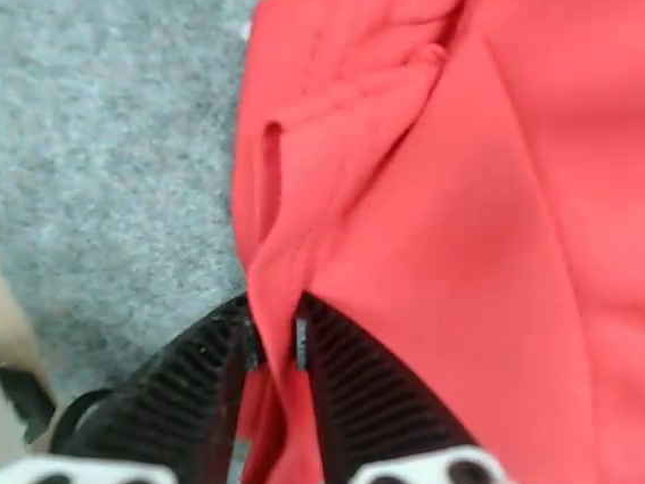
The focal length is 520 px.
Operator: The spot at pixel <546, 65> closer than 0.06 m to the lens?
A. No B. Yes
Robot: A.
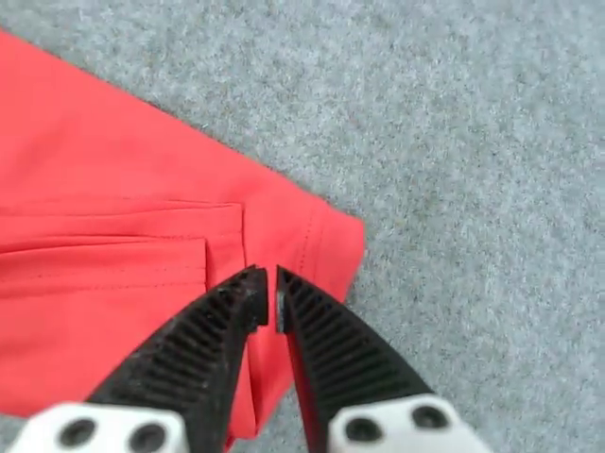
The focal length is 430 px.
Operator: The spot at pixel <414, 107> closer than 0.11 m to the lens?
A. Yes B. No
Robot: B.
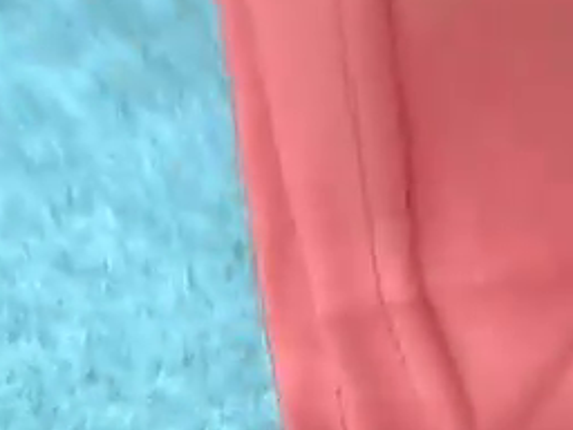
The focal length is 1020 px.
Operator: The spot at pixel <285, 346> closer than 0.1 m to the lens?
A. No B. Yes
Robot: A.
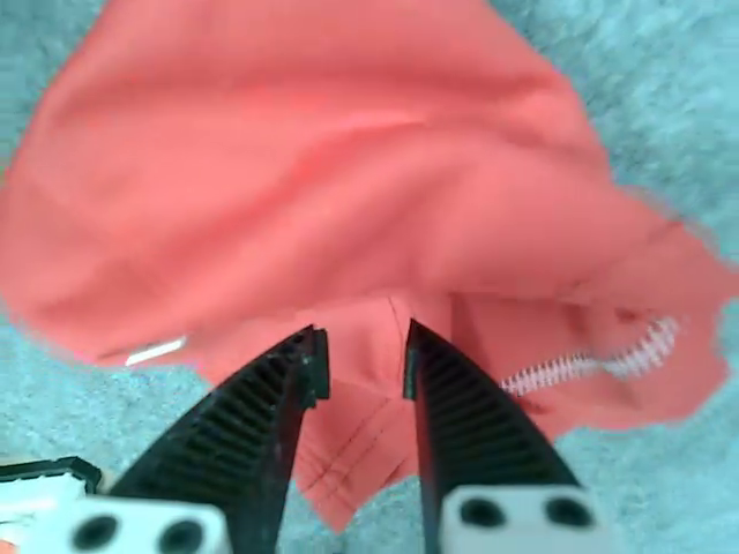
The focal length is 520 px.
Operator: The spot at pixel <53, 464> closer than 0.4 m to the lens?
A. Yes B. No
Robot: A.
